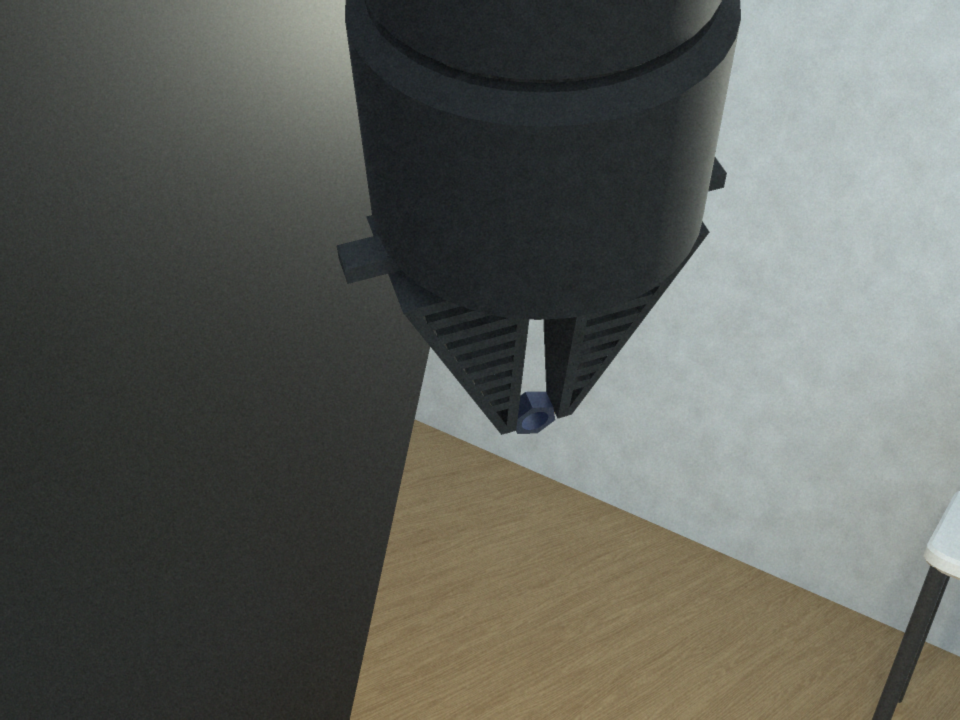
Query: Which of these two is further from the camera: the nut at column 534, row 412, the point at column 185, row 142? Answer in JSON.
Result: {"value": "point at column 185, row 142"}
Query: How distant is the nut at column 534, row 412 from the point at column 940, row 701 (millimetres)? Answer in JSON.
Result: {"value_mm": 2205}
Query: how far apart the point at column 735, row 388 and the point at column 646, row 146
(in millimetres) Answer in JSON.
Result: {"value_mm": 2465}
Query: What's the camera-distance offset of the point at column 735, row 388 beyond the point at column 940, row 701 (millimetres)? Answer in JSON.
Result: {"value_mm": 386}
Query: Quick sanity check: the point at column 529, row 190 more than 400 mm out from the camera? Answer in JSON.
Result: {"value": false}
Query: Is the point at column 646, row 146 nearer to the point the photo was taken from than the point at column 48, row 558? Answer in JSON.
Result: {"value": true}
